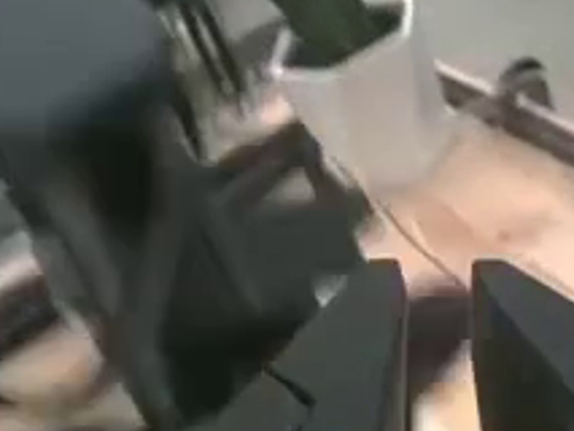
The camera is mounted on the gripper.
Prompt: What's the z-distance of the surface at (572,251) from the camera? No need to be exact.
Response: 25 inches

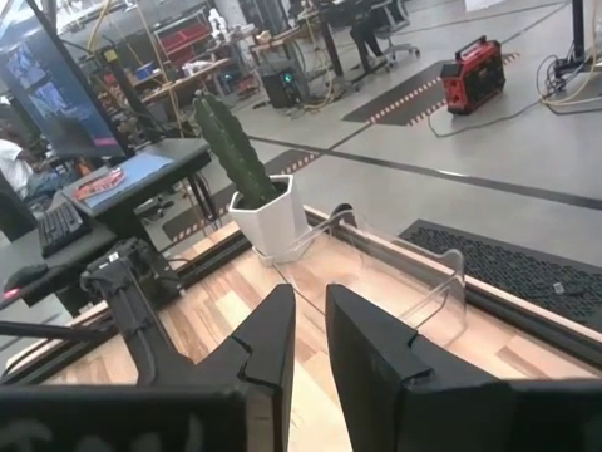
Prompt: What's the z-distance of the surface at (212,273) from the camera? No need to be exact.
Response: 35 inches

